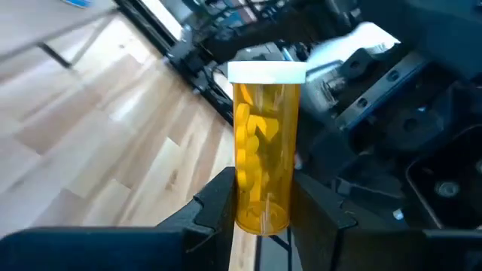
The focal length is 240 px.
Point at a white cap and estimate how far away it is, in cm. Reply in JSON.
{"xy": [246, 71], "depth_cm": 8.8}
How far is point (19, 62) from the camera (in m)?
0.34
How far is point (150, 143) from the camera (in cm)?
46.0
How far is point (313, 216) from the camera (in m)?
0.07
